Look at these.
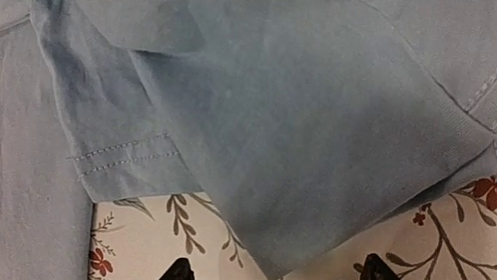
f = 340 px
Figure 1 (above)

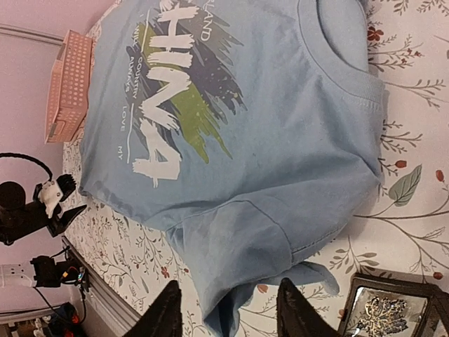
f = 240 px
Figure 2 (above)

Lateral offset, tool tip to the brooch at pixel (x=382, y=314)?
right 11.1 cm
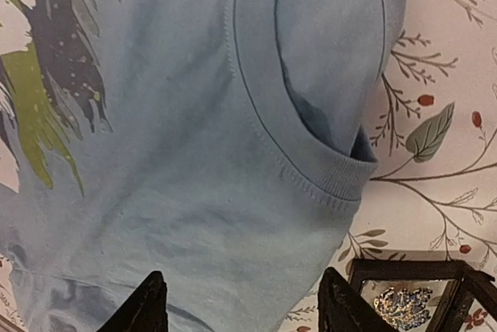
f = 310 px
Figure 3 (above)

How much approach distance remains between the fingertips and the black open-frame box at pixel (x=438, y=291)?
1.2 cm
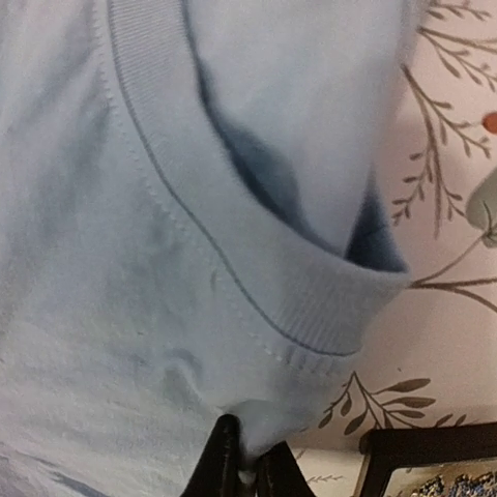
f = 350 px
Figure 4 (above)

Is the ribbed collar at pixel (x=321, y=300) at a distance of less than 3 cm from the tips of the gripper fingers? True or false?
false
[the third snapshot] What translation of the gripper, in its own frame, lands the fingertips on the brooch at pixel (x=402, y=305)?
right 8.4 cm / down 5.0 cm / forward 1.1 cm
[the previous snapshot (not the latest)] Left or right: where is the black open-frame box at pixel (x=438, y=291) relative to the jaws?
right
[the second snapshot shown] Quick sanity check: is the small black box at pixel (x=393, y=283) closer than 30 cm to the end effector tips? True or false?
true
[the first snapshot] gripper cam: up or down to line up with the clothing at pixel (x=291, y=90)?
up
